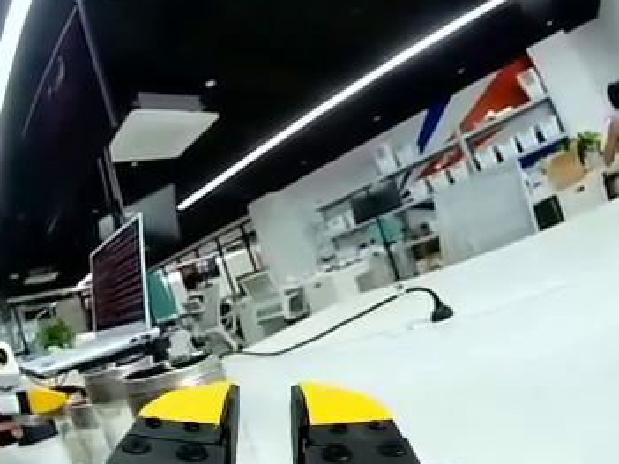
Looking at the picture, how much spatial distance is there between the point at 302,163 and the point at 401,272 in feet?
7.35

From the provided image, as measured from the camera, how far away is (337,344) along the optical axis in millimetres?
637

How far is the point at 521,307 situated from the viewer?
1.376ft

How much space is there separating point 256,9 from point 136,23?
991mm

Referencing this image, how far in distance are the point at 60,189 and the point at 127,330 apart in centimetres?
41.0

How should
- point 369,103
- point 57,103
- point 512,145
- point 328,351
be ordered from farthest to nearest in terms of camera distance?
point 369,103 > point 512,145 > point 57,103 > point 328,351

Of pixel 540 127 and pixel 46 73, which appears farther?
pixel 540 127

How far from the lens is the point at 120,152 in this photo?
128.60 inches

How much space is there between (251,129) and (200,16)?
6.908 ft

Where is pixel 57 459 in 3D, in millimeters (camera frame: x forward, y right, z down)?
(325, -307, 299)

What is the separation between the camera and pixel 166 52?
8.917 ft

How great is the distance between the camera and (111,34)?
224.6 centimetres

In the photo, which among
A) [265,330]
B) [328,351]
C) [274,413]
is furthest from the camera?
[265,330]

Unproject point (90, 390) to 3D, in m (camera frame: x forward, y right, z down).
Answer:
(0.207, -0.147, 0.113)

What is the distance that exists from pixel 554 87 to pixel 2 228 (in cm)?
782.9

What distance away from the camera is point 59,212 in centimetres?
82.6

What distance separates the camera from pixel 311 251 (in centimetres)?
545.3

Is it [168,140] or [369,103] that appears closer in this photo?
[168,140]

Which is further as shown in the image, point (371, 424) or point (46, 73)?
point (46, 73)

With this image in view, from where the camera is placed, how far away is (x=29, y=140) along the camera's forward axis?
2.878ft

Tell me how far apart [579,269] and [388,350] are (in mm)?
309

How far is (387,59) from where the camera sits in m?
3.45

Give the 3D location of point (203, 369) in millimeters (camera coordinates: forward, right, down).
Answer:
(160, -48, 65)
